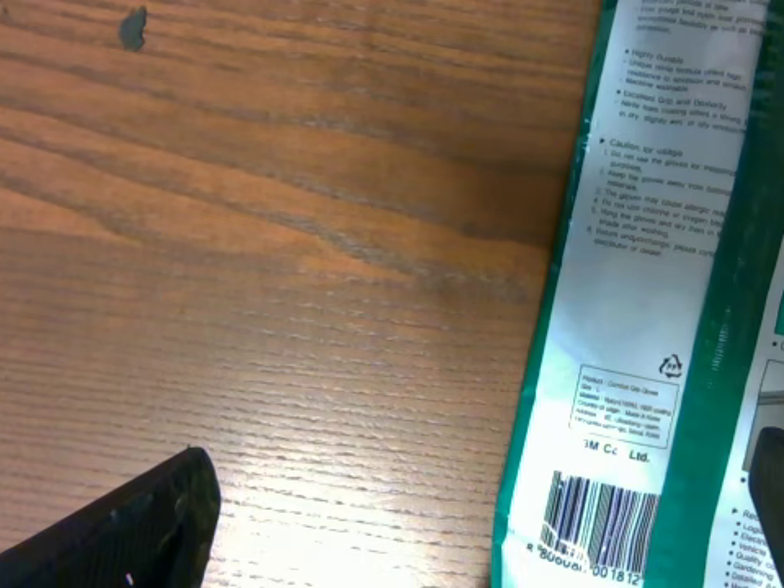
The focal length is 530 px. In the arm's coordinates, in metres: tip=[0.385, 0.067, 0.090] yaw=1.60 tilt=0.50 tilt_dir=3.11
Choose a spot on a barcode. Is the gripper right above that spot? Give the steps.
Barcode: pixel (600, 515)
Spot straight below the gripper: (462, 405)
Error right in the image ≈ 0.047 m
Error up in the image ≈ -0.034 m
Image right, in the arm's axes = (cos(yaw), sin(yaw)) = (cos(1.60), sin(1.60)) = (-0.029, 1.000)
Image up, in the arm's axes = (-sin(yaw), cos(yaw)) = (-1.000, -0.029)
Move = error right × image right + error up × image up = 0.047 × (-0.029, 1.000) + (-0.034) × (-1.000, -0.029) = (0.033, 0.048) m
New position = tip + move = (0.385, 0.067) + (0.033, 0.048) = (0.418, 0.115) m
Length of the move = √(0.033² + 0.048²) = 0.058 m
Lined up (within 0.02 m)? 0.058 ≥ 0.02, so no
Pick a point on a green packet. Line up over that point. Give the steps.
Green packet: pixel (721, 334)
Spot straight below the gripper: (462, 405)
Error right in the image ≈ 0.087 m
Error up in the image ≈ 0.026 m
Image right, in the arm's axes = (cos(yaw), sin(yaw)) = (cos(1.60), sin(1.60)) = (-0.029, 1.000)
Image up, in the arm's axes = (-sin(yaw), cos(yaw)) = (-1.000, -0.029)
Move = error right × image right + error up × image up = 0.087 × (-0.029, 1.000) + 0.026 × (-1.000, -0.029) = (-0.029, 0.086) m
New position = tip + move = (0.385, 0.067) + (-0.029, 0.086) = (0.356, 0.153) m
Length of the move = √((-0.029)² + 0.086²) = 0.091 m
Already lined up (within 0.02 m)? 0.091 ≥ 0.02, so no
